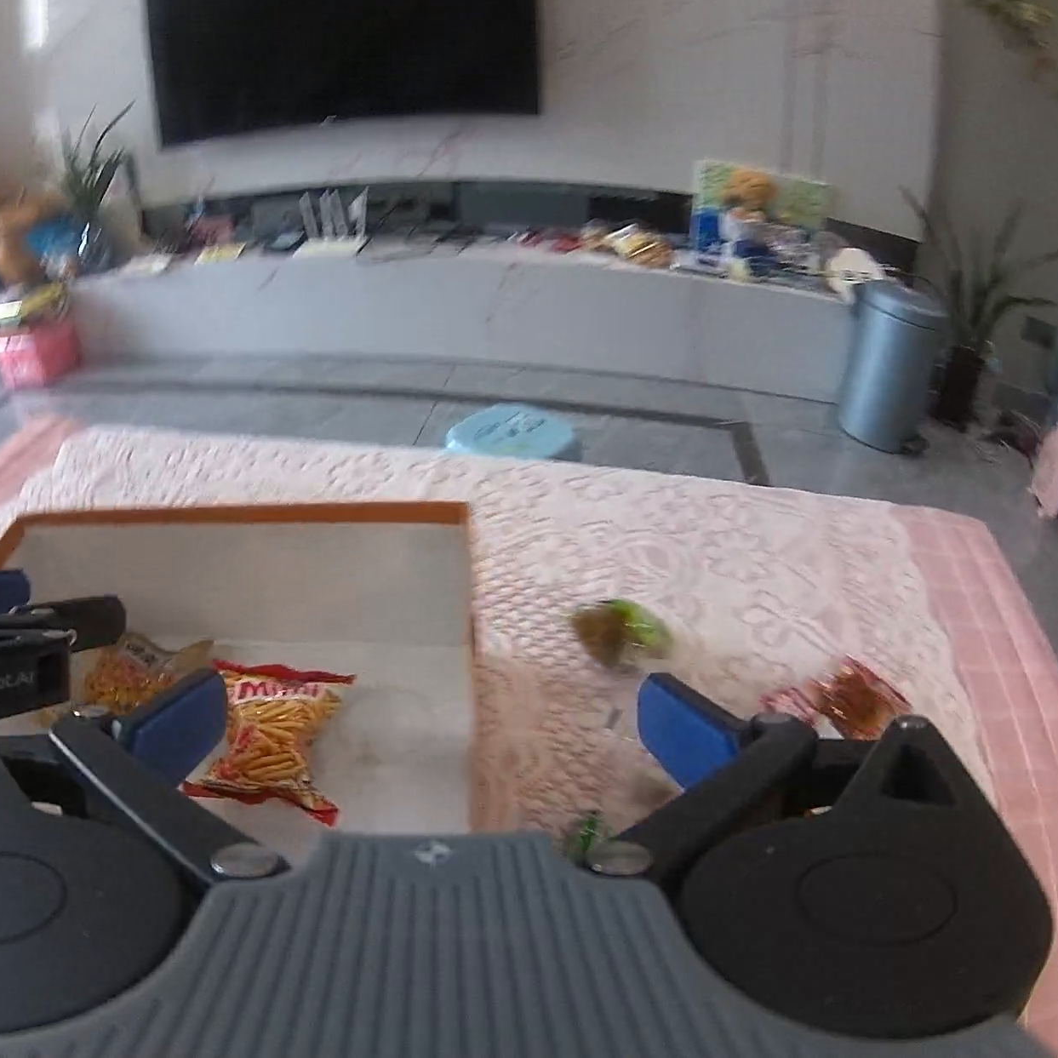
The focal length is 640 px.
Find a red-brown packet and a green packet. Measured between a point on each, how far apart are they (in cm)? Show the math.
Red-brown packet: pixel (845, 697), depth: about 33.0 cm
Green packet: pixel (620, 633), depth: about 36.2 cm
Gap across the image: about 15.5 cm
Depth gap = 36.2 - 33.0 = 3.2 cm
Straight-line distance = sqrt(gap across the image^2 + depth gap^2) = sqrt(15.5^2 + 3.2^2) = 15.8 cm
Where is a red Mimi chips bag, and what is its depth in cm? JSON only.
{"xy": [275, 735], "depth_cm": 30.1}
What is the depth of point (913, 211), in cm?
132.7
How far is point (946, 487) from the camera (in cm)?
121.1
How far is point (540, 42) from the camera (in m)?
1.29
